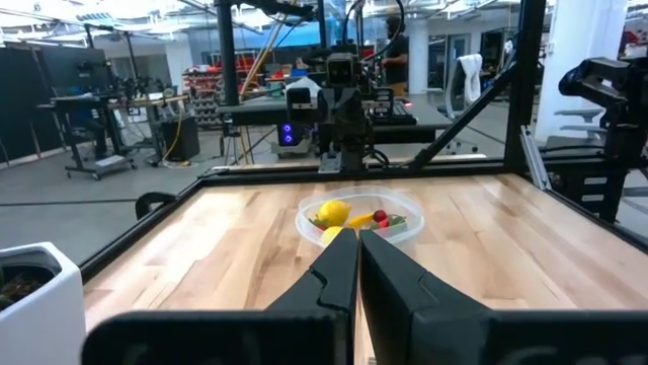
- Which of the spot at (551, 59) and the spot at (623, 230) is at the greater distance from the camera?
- the spot at (551, 59)
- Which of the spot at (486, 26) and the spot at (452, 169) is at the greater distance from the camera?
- the spot at (486, 26)
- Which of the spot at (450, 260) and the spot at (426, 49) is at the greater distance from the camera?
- the spot at (426, 49)
